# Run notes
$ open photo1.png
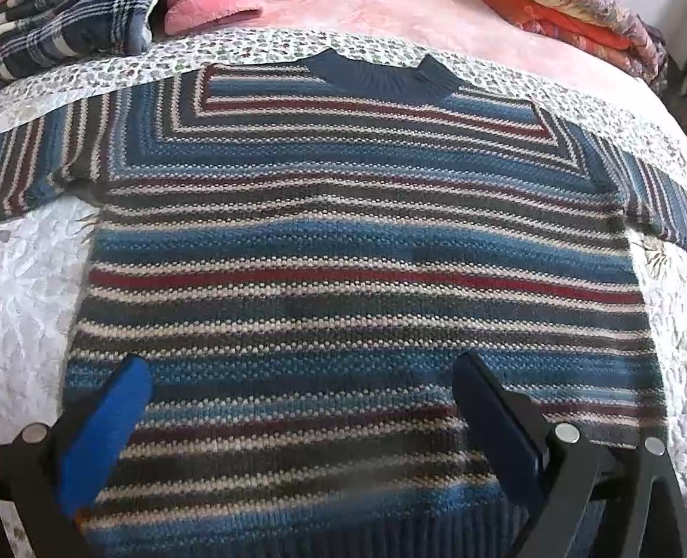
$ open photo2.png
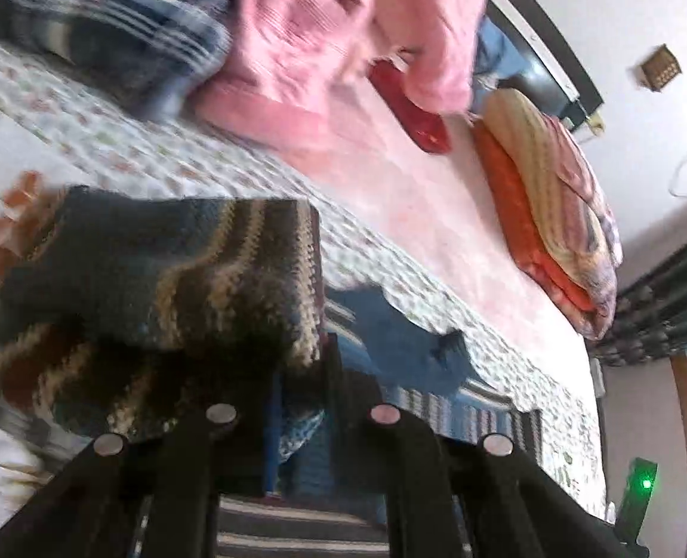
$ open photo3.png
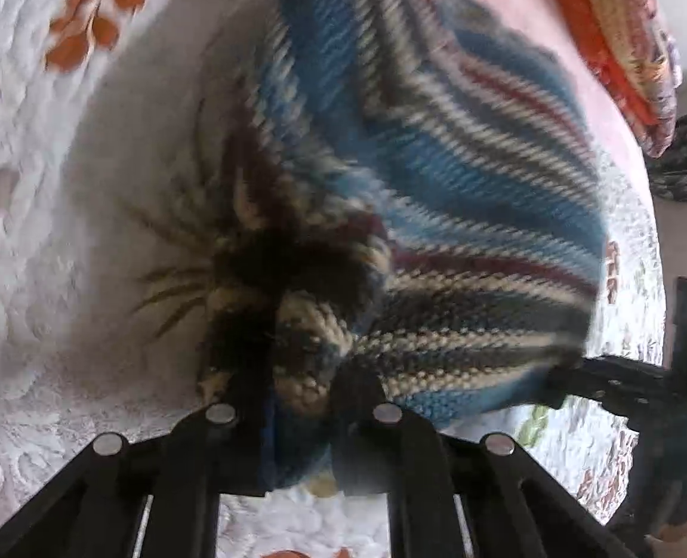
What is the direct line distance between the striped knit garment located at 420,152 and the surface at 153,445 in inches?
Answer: 5.0
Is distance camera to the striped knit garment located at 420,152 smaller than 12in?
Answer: Yes.
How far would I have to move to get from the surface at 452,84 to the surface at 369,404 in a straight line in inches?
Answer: 5.3
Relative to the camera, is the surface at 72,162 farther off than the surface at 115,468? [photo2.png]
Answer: Yes.
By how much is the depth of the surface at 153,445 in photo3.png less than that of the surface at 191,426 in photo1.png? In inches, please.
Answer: 5.1
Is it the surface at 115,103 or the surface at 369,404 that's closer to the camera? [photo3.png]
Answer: surface at 369,404
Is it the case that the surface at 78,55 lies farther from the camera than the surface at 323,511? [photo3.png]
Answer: No.
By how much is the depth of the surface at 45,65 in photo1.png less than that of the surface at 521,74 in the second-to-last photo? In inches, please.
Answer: 38.2
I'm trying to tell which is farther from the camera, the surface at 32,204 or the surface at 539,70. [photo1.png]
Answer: surface at 539,70
